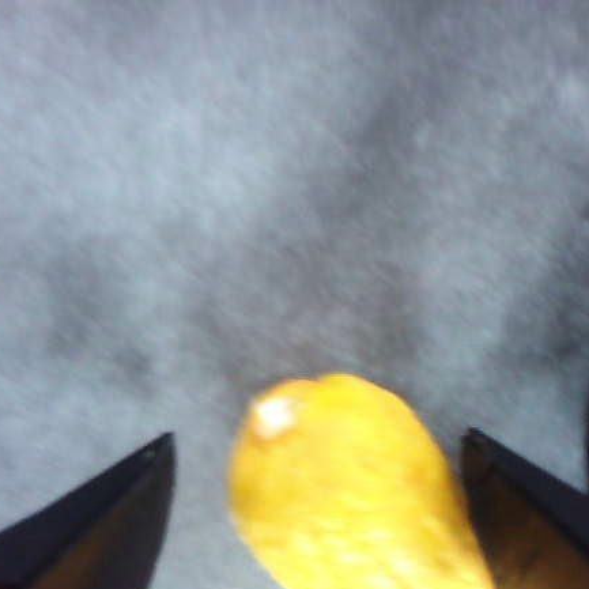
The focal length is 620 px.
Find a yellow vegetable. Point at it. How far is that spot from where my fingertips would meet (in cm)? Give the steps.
Where the fingertips would meet: at (318, 452), depth ≈ 13.3 cm
Yellow vegetable: at (350, 503), depth ≈ 11.4 cm
Forward = object depth - fingertip depth = 11.4 - 13.3 = -1.9 cm
Right of the fingertips ≈ 0.6 cm
Down from the fingertips ≈ 0.6 cm
Total distance = √(forward² + right² + down²) = √((-1.9)² + 0.6² + 0.6²) = 2.1 cm
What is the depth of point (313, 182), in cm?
14.1
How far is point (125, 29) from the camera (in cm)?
12.8
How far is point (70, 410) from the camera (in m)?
0.146
